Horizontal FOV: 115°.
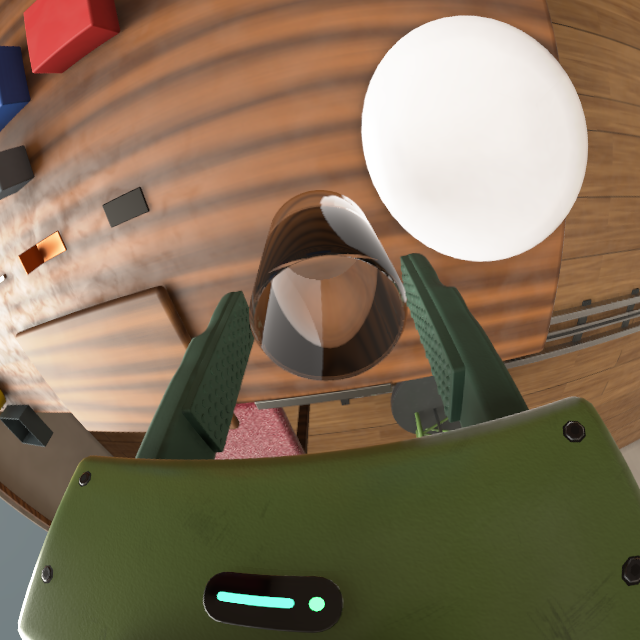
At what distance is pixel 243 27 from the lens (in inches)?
7.70

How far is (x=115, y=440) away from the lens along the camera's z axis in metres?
1.93

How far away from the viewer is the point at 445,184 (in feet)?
0.86

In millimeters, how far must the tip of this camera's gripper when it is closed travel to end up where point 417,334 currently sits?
266

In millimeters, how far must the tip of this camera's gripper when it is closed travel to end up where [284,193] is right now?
184

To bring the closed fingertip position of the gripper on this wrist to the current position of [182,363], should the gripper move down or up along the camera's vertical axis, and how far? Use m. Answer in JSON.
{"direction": "down", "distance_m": 0.030}

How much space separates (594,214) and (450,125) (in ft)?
4.25

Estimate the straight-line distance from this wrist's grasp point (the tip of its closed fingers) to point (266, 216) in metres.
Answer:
0.19

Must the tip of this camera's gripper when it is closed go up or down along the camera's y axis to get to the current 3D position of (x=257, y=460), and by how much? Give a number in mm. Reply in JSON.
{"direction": "down", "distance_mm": 39}

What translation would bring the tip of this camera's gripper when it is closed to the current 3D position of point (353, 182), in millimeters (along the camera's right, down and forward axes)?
(30, -116, 137)

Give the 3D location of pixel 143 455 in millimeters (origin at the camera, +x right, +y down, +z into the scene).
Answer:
(-47, 36, 70)

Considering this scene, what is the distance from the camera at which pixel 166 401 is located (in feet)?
0.28

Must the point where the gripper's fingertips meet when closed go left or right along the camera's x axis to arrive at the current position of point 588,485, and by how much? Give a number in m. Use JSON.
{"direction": "right", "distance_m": 0.035}

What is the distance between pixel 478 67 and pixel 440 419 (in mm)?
1278

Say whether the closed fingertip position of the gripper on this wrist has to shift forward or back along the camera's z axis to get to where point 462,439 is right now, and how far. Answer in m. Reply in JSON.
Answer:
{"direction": "back", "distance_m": 0.102}

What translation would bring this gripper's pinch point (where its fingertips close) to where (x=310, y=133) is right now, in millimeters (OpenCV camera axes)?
(-11, -155, 112)

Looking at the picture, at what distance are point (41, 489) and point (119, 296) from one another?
2162 millimetres

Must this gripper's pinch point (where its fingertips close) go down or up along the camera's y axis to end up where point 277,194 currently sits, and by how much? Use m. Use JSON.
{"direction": "up", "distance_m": 0.106}

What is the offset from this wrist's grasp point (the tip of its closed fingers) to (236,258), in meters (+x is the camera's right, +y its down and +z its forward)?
(-0.091, -0.051, 0.184)

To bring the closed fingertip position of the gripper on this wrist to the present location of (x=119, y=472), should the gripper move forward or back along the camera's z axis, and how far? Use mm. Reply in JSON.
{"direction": "back", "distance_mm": 94}
